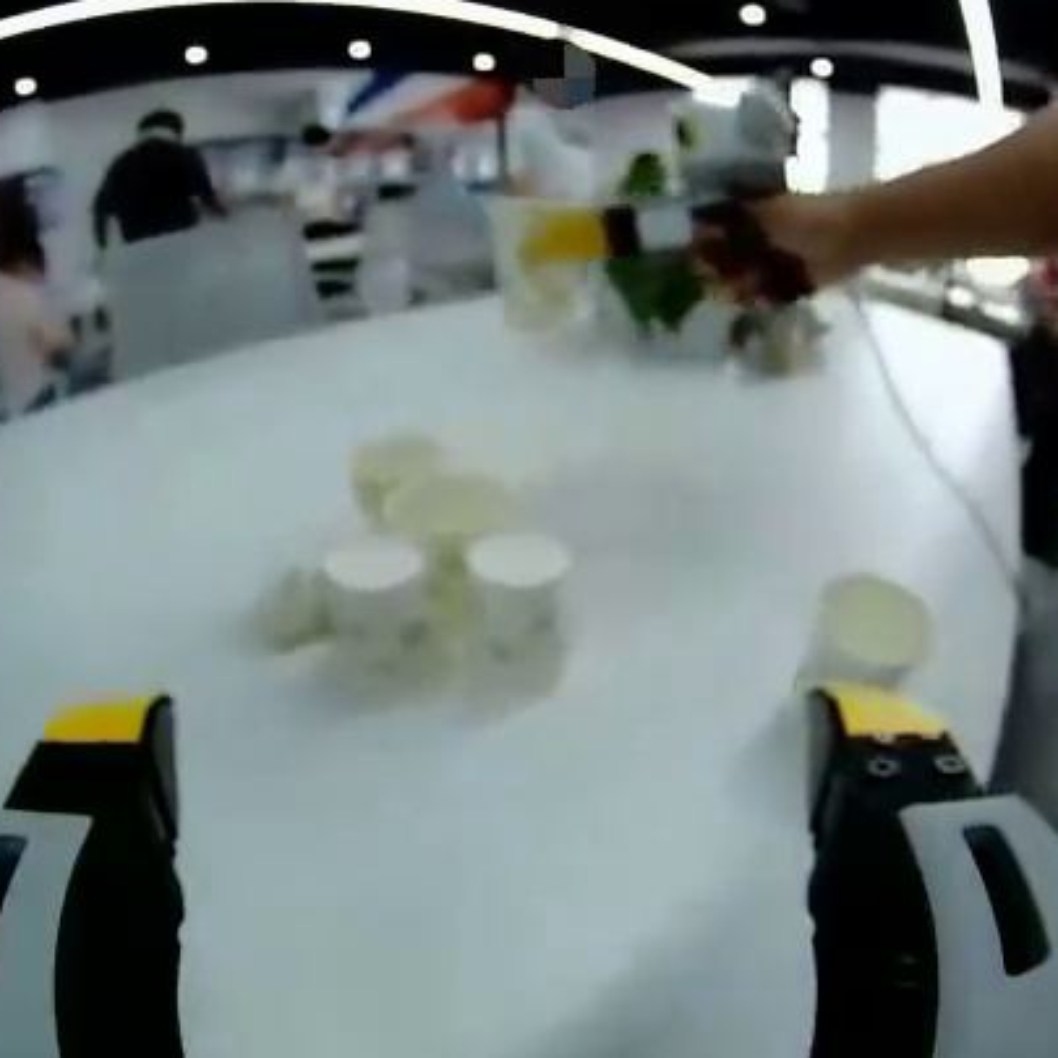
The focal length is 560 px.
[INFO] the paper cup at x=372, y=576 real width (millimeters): 50
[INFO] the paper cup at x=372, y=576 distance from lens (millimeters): 270
